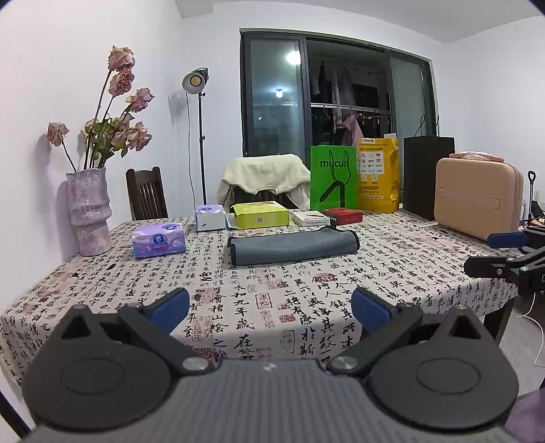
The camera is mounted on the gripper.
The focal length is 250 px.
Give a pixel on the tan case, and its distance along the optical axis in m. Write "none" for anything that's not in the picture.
[477, 201], 0.56 m

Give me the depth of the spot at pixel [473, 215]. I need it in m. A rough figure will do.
about 0.58 m

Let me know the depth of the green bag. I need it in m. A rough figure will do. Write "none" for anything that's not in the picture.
about 0.96 m

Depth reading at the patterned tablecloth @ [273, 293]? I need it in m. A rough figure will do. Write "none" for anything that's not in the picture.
about 0.42 m

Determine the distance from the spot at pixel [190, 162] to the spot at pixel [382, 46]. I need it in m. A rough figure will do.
about 2.50 m

